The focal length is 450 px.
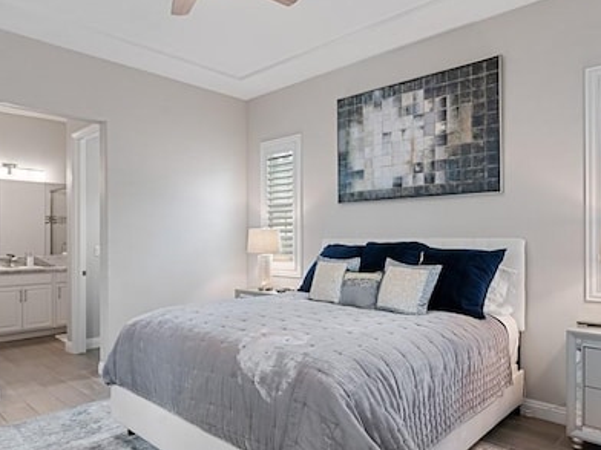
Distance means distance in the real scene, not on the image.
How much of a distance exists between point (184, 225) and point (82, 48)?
1934mm

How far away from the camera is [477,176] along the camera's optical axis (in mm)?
3546

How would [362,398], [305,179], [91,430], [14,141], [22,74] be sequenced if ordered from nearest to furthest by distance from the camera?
[362,398]
[91,430]
[22,74]
[305,179]
[14,141]

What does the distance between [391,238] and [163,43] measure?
2701mm

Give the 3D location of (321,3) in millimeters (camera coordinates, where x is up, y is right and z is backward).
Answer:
(1645, 152, -3375)

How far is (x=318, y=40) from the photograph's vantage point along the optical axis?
4.00 meters

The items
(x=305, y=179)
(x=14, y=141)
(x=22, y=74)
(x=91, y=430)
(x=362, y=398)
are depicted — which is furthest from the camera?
(x=14, y=141)

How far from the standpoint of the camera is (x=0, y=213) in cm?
582

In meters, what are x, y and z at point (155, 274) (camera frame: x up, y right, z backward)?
(-0.52, -1.50, -4.58)

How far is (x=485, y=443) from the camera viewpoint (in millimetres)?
2785

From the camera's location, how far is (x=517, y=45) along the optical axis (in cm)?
339

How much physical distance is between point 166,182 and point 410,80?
2.63m

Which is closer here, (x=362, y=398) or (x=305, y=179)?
(x=362, y=398)

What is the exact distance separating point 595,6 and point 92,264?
5.22 meters

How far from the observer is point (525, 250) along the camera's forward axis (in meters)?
3.29

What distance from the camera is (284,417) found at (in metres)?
1.79

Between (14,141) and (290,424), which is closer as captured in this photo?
(290,424)

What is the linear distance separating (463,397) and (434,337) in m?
0.36

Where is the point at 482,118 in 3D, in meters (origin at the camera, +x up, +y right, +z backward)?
(0.82, 1.41, -3.52)

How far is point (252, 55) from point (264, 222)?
1906 millimetres

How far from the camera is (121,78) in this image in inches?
173

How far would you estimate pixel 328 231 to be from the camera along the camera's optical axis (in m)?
4.65

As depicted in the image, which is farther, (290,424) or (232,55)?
(232,55)
